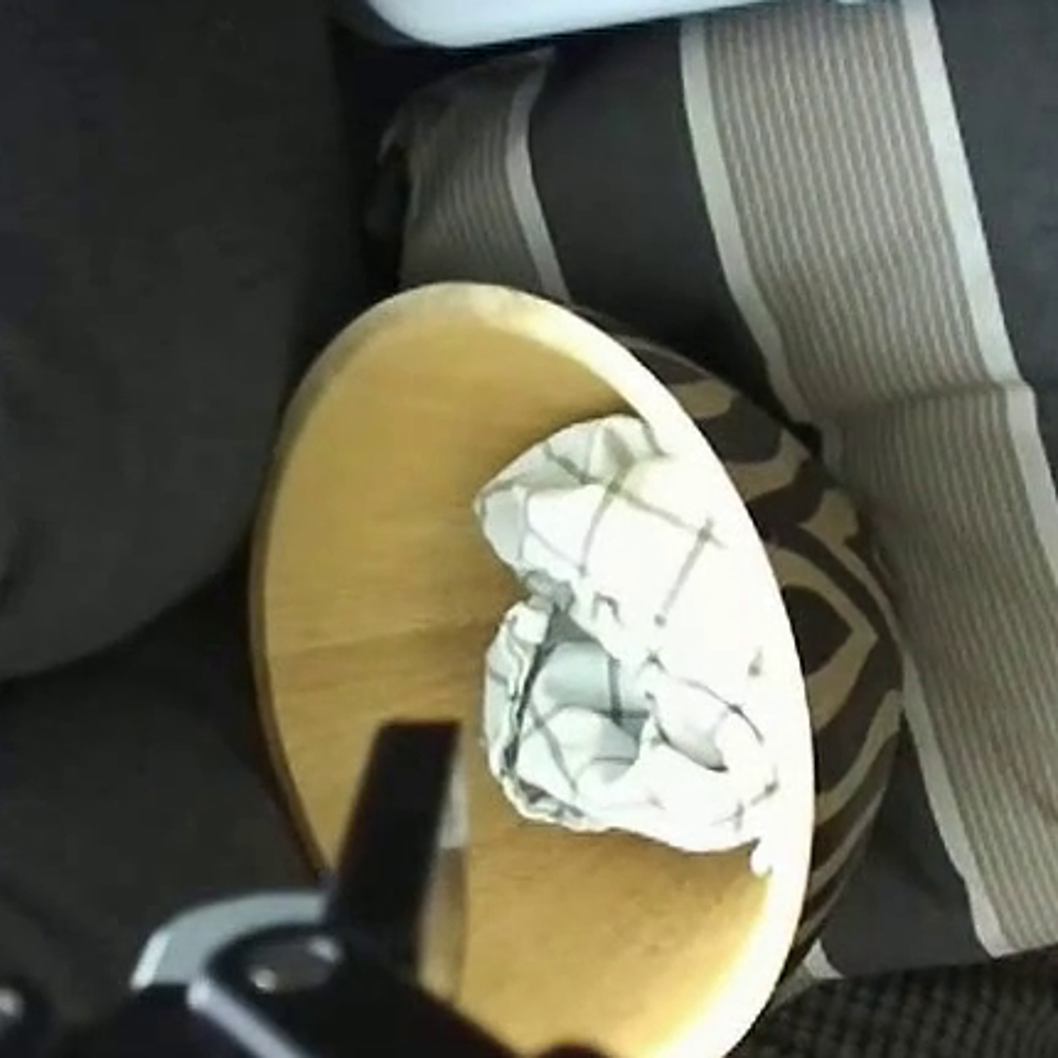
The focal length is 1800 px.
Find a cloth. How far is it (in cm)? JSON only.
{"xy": [628, 648], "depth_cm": 72.4}
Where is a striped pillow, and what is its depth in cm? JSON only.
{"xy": [1044, 212], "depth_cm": 66.2}
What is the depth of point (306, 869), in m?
0.770
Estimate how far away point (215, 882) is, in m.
0.730
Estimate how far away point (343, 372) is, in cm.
70.1
